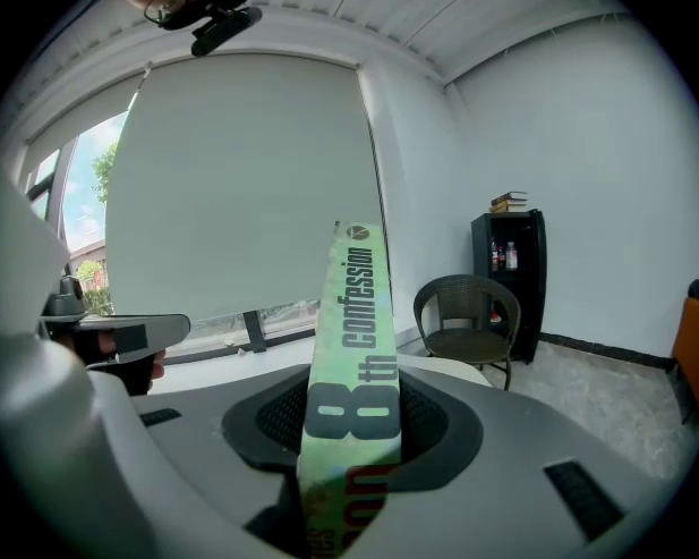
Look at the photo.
Input: What's the range from the camera to the black shelf at 509,271?
Output: about 92.0 centimeters
Input: Work out how far the dark wicker chair at 471,316 is from the camera's viewpoint.
Output: about 88.7 centimeters
Input: nearer the camera? the spot at 502,301 or the spot at 444,167
Output: the spot at 502,301
Input: From the viewpoint of this shot, is the spot at 381,169 under 80 centimeters away? (Y/N)
Output: N
Input: the depth at the spot at 287,216?
Output: about 90.5 centimeters
Input: Does the spot at 318,273 fall at a range of less than 62 centimeters from the camera? (Y/N)
Output: N
Input: Report the depth value at the spot at 477,161.
Output: about 124.4 centimeters
